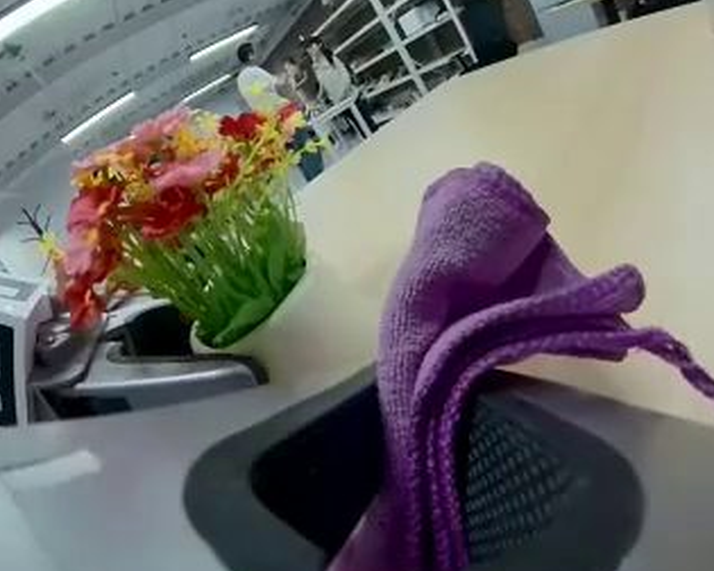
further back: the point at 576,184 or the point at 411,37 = The point at 411,37.
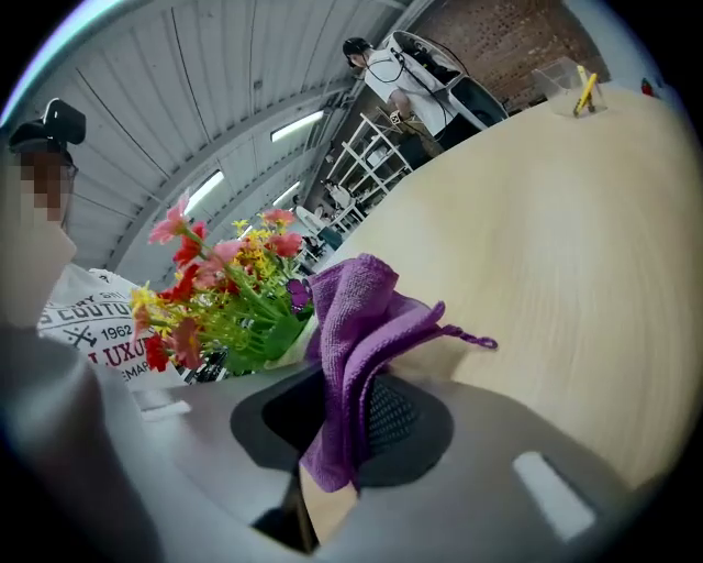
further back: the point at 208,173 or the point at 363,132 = The point at 363,132.
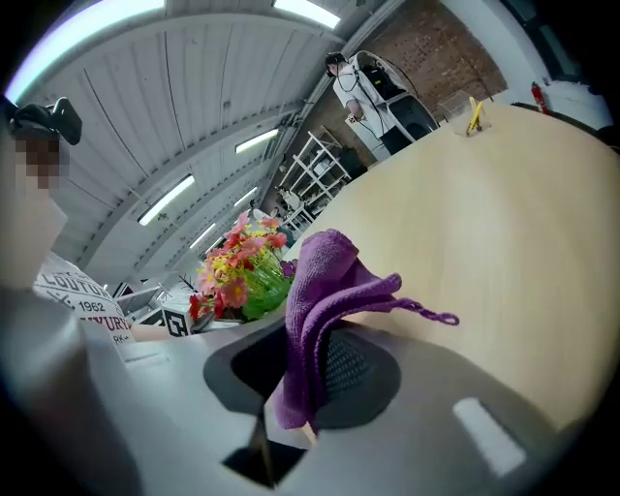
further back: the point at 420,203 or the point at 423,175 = The point at 423,175.
